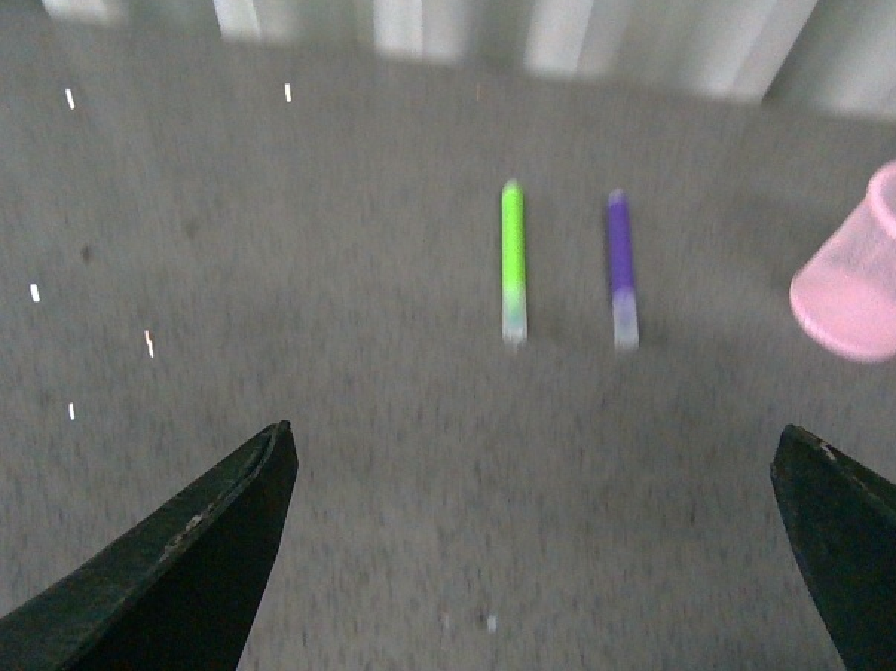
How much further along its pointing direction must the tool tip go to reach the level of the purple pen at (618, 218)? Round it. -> Approximately 34 cm
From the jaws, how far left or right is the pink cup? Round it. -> Right: 23 cm
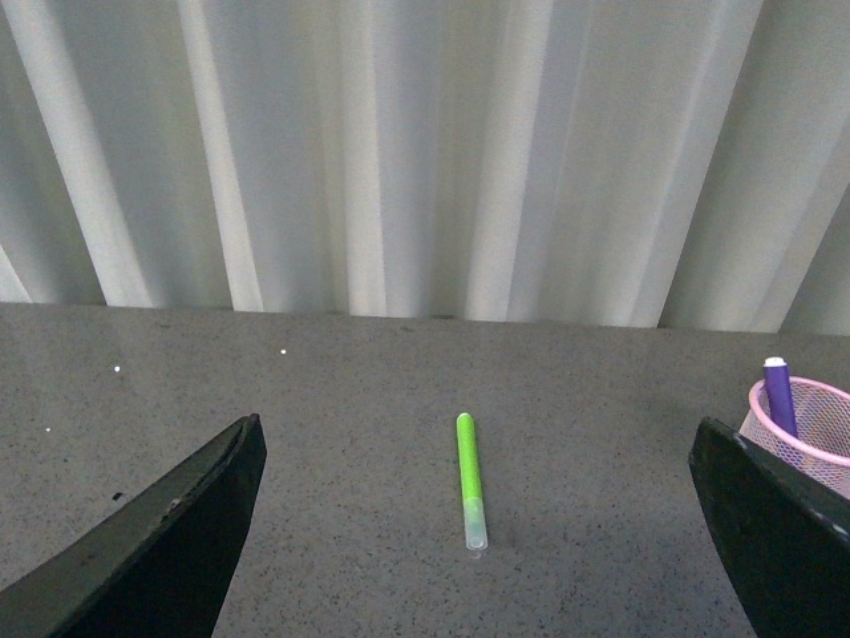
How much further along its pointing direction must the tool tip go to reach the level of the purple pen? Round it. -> Approximately 25 cm
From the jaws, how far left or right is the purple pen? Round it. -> Right: 26 cm
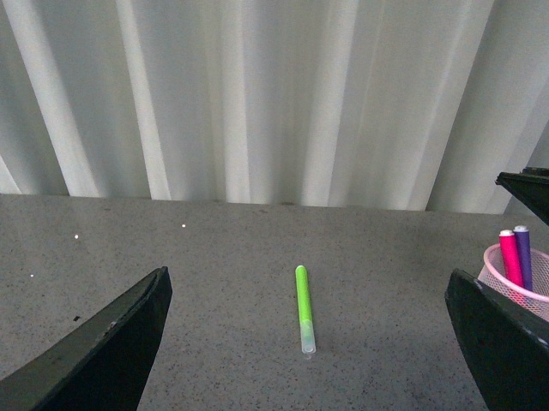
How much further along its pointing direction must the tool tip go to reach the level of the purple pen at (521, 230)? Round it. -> Approximately 22 cm
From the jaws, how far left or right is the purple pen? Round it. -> Right: 25 cm
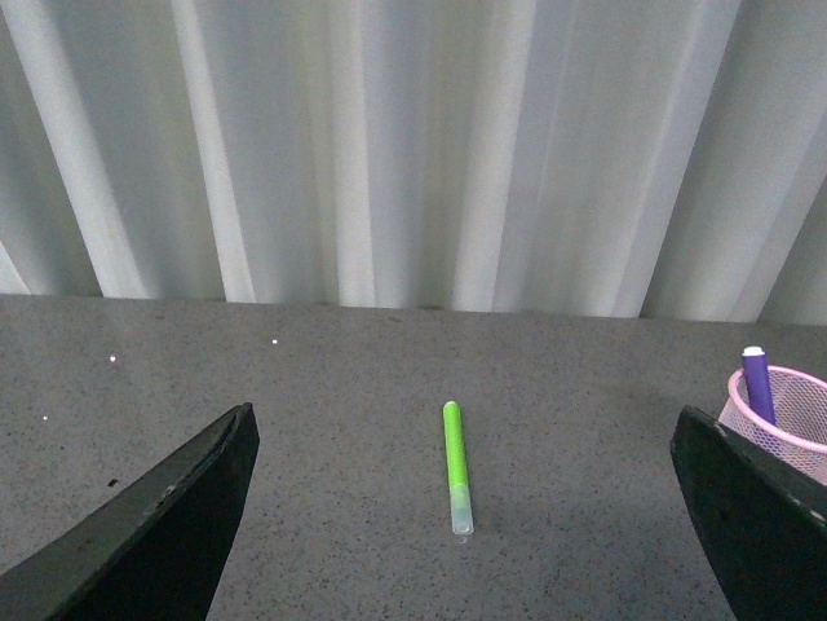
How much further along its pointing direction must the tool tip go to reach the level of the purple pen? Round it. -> Approximately 25 cm
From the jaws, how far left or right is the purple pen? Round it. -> Right: 26 cm
